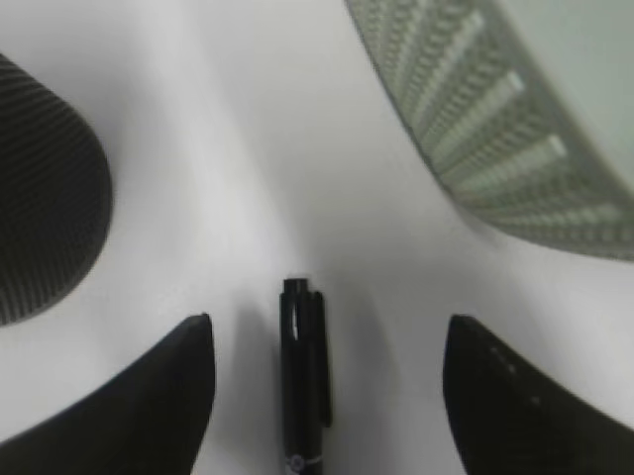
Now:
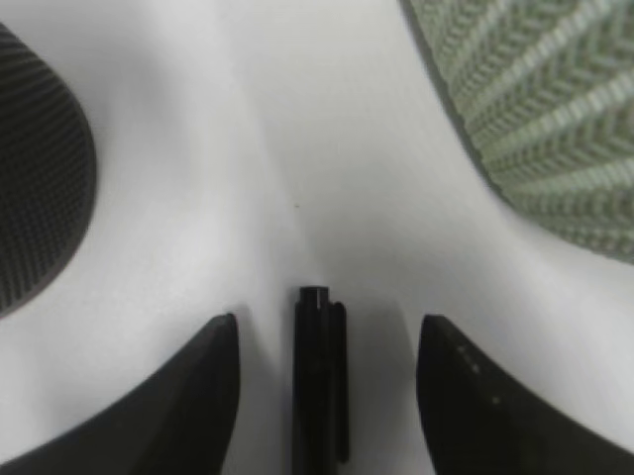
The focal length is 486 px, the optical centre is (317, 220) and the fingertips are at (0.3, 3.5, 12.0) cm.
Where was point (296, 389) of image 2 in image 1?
[283, 367]
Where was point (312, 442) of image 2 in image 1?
[297, 408]
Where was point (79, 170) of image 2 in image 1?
[95, 188]
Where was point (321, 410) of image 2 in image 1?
[304, 381]
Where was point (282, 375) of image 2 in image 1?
[272, 356]
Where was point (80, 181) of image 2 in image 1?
[97, 198]
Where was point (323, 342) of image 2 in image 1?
[304, 326]
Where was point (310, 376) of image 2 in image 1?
[294, 354]
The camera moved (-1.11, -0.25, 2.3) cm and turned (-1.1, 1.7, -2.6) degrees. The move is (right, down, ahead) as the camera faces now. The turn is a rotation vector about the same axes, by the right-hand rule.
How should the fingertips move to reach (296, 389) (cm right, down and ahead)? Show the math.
Same point in image 1: (283, 367)
Lens distortion: small
Without the rotation = (283, 367) rotated by (1.1, -1.7, 2.6) degrees = (262, 355)
Parallax in x = 262 - 296 = -34 px
Pixels from centre = 262 - 317 = -55 px
Depth = (focal length · move right - pixels from centre · move ahead) / parallax = (486 · (-1.11) - (-55) · 2.3) / (-34) = (-539.46 - (-126.5)) / (-34) = -412.96 / (-34) = 12.1 cm
Right of the camera = (x - centre x) · depth / focal length = (296 - 317) · 12.1 / 486 = -0.5 cm
Down from the camera = (y - centre y) · depth / focal length = (389 - 220) · 12.1 / 486 = 4.2 cm
From the fingertips = (right, down, depth) - fingertips = (-0.5, 4.2, 12.1) - (0.3, 3.5, 12.0) = (-0.8, 0.7, 0.1) cm
If I closed now, would that point be between the fingertips? yes
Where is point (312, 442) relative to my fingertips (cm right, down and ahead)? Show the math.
Same point in image 1: (297, 408)
Lens distortion: small
Without the rotation = (297, 408) rotated by (1.1, -1.7, 2.6) degrees = (274, 396)
Parallax in y = 396 - 442 = -46 px
Pixels from centre = 396 - 220 = 176 px
Depth = (focal length · move down - pixels from centre · move ahead) / parallax = (486 · (-0.25) - 176 · 2.3) / (-46) = (-121.5 - 404.8) / (-46) = -526.3 / (-46) = 11.4 cm
Right of the camera = (x - centre x) · depth / focal length = (312 - 317) · 11.4 / 486 = -0.1 cm
Down from the camera = (y - centre y) · depth / focal length = (442 - 220) · 11.4 / 486 = 5.2 cm
From the fingertips = (right, down, depth) - fingertips = (-0.1, 5.2, 11.4) - (0.3, 3.5, 12.0) = (-0.4, 1.7, -0.6) cm
If I closed now, would that point be between the fingertips? maybe
